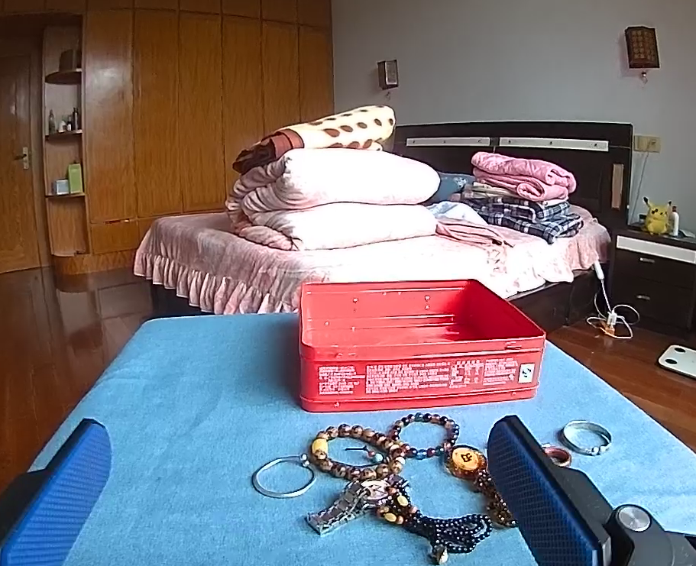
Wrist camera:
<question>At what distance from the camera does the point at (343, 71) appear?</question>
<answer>160.7 in, roughly.</answer>
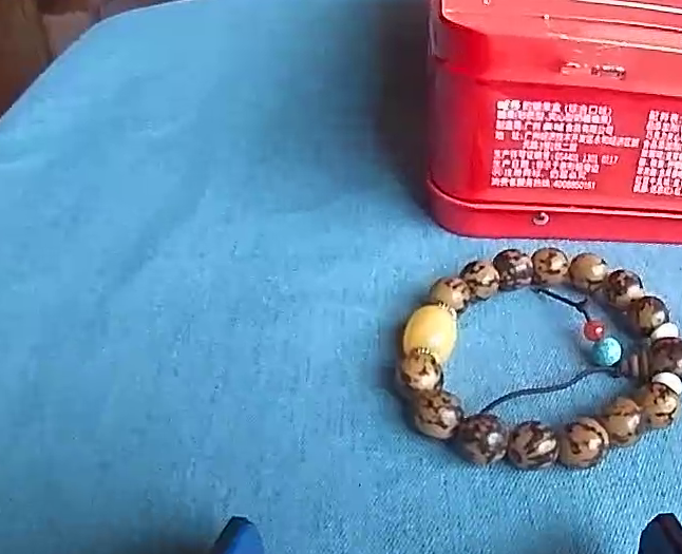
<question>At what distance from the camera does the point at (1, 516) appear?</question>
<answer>5.5 in, roughly.</answer>
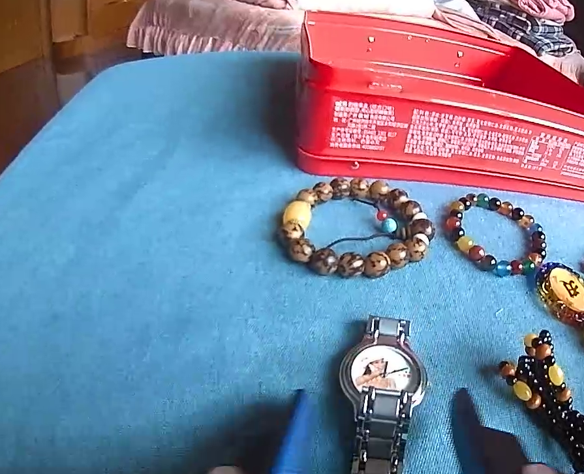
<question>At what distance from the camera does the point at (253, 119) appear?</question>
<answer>11.9 in, roughly.</answer>
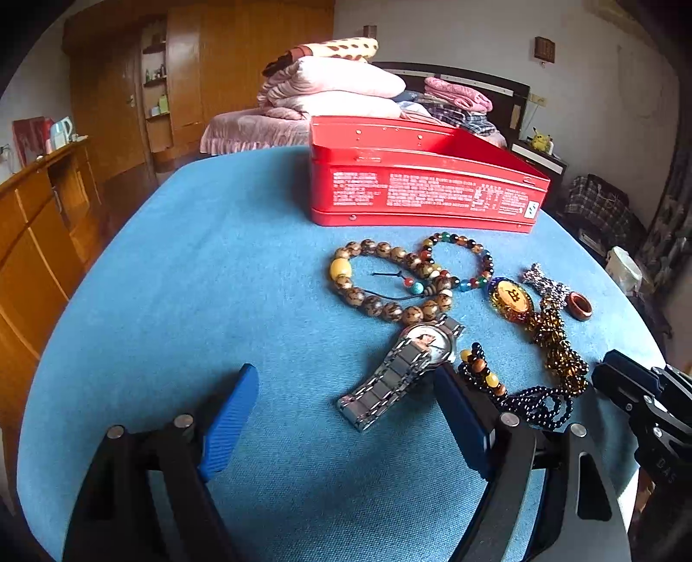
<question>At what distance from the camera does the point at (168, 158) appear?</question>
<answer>93.7 in, roughly.</answer>
